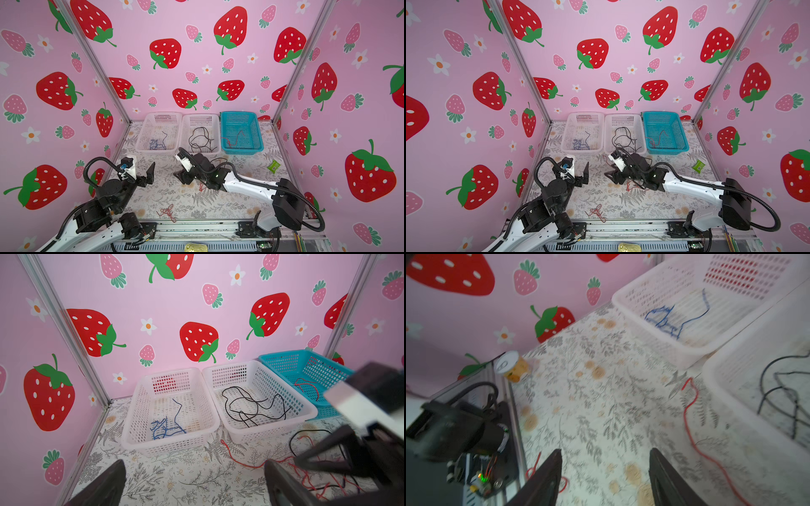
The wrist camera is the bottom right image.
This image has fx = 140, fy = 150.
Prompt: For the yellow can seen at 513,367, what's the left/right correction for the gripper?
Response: 25.2 cm to the left

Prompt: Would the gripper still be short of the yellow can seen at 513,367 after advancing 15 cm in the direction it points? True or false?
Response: true

